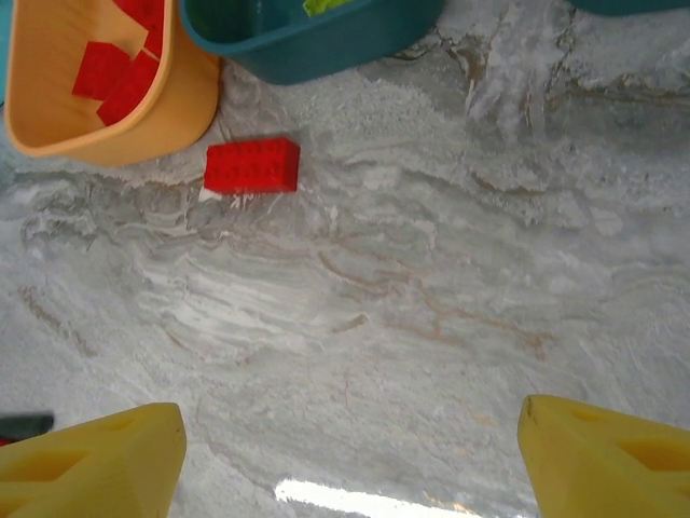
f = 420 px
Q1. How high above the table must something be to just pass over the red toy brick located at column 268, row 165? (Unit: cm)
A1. 2.2

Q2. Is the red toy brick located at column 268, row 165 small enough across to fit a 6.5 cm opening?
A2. Yep

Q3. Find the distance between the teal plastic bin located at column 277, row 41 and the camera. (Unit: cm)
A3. 22.5

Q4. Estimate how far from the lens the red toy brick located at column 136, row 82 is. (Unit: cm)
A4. 31.8

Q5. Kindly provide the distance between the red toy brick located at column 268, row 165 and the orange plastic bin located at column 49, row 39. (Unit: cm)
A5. 23.4

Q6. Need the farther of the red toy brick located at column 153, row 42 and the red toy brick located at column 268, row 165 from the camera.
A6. red toy brick located at column 153, row 42

